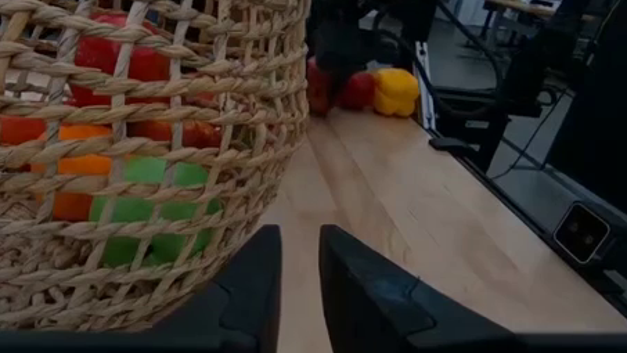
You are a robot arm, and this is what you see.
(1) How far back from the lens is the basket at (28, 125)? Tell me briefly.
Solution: 17.8 cm.
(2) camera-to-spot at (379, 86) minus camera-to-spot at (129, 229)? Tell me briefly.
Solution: Around 49.0 cm deeper.
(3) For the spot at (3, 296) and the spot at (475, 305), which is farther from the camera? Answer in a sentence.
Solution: That would be the spot at (475, 305).
